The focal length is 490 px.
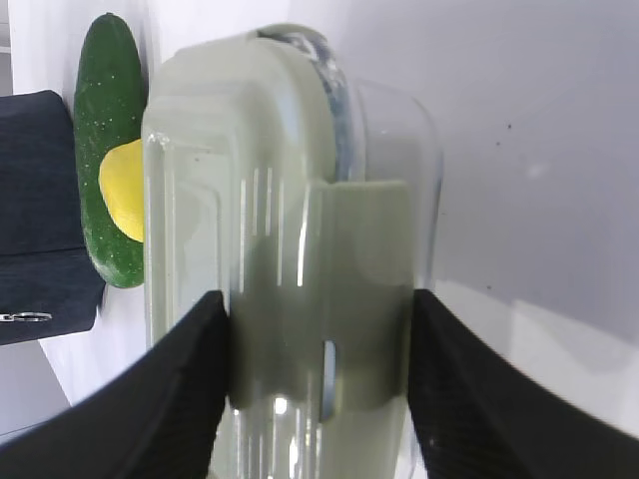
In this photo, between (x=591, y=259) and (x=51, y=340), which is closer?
(x=591, y=259)

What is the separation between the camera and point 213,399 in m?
0.100

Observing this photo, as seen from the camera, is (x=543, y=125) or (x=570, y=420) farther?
(x=543, y=125)

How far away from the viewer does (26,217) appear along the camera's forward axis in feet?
1.253

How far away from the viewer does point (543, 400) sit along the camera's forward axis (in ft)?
0.242

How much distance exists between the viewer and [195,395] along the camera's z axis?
0.088m

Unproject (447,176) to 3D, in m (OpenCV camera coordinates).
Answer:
(0.035, -0.012, 0.135)

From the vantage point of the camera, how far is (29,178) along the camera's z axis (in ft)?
1.297

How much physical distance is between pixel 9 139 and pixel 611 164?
1.460ft

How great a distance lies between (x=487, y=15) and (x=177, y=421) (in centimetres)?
11.1

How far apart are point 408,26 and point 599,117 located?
0.197 ft

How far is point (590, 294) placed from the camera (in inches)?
4.24

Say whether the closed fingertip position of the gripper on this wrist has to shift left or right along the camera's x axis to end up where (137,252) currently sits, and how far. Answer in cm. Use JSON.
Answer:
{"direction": "left", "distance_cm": 11.4}

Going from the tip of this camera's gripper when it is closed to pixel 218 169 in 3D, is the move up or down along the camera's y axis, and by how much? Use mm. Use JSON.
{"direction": "up", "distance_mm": 37}

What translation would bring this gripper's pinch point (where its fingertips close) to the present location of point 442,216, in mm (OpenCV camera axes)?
(35, -27, 16)

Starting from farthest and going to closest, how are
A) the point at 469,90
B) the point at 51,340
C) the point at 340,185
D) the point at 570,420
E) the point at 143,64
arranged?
the point at 51,340 → the point at 143,64 → the point at 469,90 → the point at 340,185 → the point at 570,420

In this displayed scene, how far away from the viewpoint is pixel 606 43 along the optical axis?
0.328 ft

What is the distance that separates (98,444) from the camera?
62 mm

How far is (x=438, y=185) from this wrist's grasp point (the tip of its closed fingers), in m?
0.053

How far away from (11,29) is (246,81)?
873 millimetres

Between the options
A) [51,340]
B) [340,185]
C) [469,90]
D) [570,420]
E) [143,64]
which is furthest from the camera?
[51,340]

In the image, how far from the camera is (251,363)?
10.3 cm

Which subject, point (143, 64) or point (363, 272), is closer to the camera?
point (363, 272)

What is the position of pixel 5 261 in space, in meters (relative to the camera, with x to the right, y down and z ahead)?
(-0.236, 0.030, 0.369)

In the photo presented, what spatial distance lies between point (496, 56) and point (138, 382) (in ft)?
0.346

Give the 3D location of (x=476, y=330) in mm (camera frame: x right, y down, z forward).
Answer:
(42, 30, 133)

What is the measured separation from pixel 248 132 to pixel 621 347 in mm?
89
